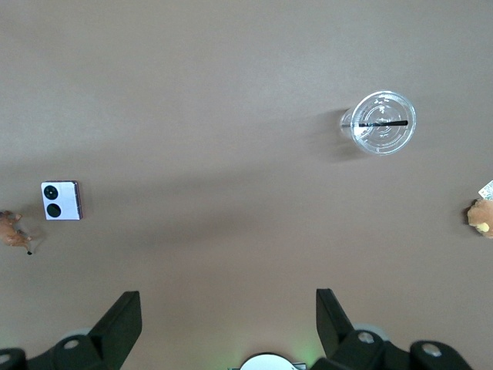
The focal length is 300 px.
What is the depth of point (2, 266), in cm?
69.0
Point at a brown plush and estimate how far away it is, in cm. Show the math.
Pixel: (480, 215)
Endpoints: (480, 200), (480, 232)
Apparent span = 232 - 200 = 32 px
Actual span ≈ 6.5 cm
Depth = focal length × actual span / apparent span = 300 × 6.5 / 32 = 60.9 cm
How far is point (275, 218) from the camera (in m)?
0.634
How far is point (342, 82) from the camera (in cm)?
57.0
